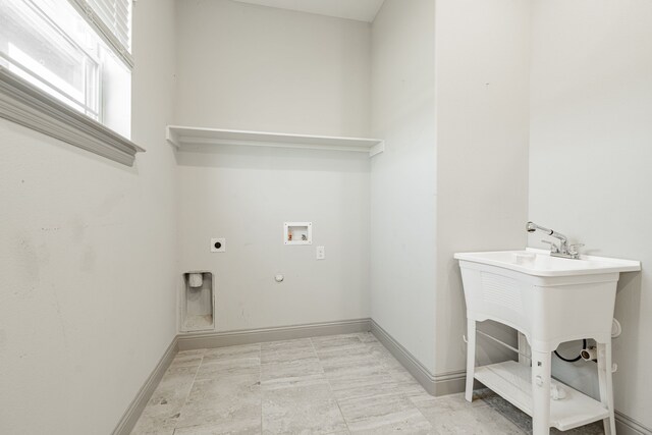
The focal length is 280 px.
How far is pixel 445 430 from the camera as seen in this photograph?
140cm

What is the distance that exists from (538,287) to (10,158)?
6.01ft

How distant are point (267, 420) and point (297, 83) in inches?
96.1

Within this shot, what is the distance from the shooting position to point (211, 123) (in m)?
2.28

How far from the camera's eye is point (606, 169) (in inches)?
54.9

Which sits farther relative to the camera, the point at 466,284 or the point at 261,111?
the point at 261,111

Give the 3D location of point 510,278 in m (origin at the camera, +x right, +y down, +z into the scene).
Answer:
(0.87, 0.29, 1.32)

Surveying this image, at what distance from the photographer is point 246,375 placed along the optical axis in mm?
1880

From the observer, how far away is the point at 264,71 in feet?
7.80

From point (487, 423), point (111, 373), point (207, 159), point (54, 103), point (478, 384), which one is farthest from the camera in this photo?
point (207, 159)

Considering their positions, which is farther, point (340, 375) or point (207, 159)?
point (207, 159)

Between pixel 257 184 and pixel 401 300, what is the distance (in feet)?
4.82

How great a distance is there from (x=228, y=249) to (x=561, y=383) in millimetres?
2349

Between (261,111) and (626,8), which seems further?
(261,111)

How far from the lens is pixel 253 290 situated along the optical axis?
7.75 feet

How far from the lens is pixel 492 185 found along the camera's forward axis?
1.74 meters

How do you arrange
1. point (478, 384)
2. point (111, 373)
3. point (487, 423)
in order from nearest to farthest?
point (111, 373) < point (487, 423) < point (478, 384)

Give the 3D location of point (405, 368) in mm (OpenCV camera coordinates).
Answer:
(558, 1053, 1951)

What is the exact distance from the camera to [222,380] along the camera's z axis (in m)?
1.83

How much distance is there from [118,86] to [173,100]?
2.80 ft

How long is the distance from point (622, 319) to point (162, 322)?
2.59 meters

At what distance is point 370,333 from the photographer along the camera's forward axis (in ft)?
8.34

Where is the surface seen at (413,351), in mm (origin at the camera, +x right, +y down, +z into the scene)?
(586, 905, 1880)
